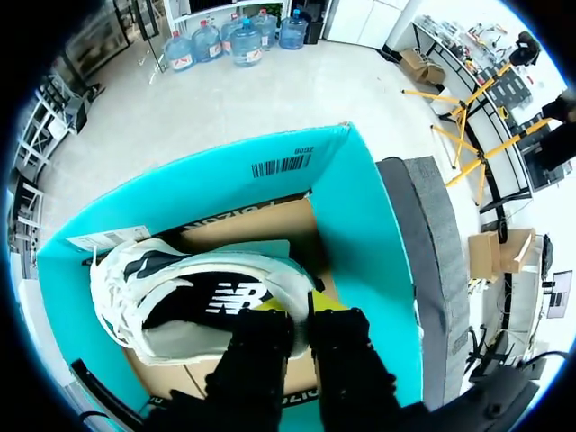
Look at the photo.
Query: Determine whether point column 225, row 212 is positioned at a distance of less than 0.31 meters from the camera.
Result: Yes
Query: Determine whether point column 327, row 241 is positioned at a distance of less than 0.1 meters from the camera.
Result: No
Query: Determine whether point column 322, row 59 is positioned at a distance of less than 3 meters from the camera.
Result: Yes
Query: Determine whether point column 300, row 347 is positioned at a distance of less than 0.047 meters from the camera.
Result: No
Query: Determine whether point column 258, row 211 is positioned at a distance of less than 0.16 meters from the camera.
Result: No
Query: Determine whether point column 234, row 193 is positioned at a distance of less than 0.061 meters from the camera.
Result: No
